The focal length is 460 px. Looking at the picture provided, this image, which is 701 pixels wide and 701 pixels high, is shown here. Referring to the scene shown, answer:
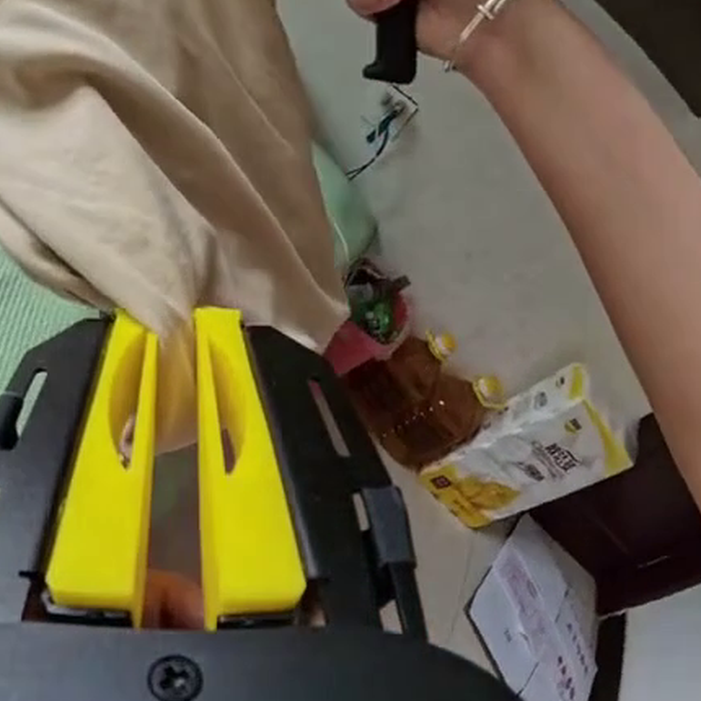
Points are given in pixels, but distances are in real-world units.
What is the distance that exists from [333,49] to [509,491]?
4.005ft

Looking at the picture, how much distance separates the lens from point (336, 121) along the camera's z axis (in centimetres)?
98.1

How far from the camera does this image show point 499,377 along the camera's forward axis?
1.220 m

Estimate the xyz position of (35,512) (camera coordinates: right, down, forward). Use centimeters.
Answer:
(-4.8, 2.7, 5.8)

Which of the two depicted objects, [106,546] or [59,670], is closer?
[59,670]

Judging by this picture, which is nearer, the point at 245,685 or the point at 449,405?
the point at 245,685

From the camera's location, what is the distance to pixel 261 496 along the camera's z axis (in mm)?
77

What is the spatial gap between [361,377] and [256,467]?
1188 millimetres

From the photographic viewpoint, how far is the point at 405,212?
41.62 inches

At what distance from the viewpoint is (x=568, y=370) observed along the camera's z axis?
1136 mm

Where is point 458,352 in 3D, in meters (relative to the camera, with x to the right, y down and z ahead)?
(0.281, 0.008, 1.203)

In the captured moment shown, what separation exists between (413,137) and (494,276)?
36.3 centimetres

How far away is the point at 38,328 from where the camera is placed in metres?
0.350

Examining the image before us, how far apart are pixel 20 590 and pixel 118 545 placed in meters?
0.017

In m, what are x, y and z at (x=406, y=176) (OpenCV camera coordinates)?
(0.142, -0.381, 1.012)

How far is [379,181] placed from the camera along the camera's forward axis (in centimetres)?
103.5

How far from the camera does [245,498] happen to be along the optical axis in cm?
7.6

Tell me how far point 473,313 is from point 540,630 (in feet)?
3.789

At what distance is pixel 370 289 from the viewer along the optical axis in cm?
108.5

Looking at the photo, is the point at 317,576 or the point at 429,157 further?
the point at 429,157

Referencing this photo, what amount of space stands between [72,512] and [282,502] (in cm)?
3.6

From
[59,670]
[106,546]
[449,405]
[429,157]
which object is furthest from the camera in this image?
[449,405]

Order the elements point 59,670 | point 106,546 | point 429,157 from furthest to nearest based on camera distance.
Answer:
point 429,157 → point 106,546 → point 59,670
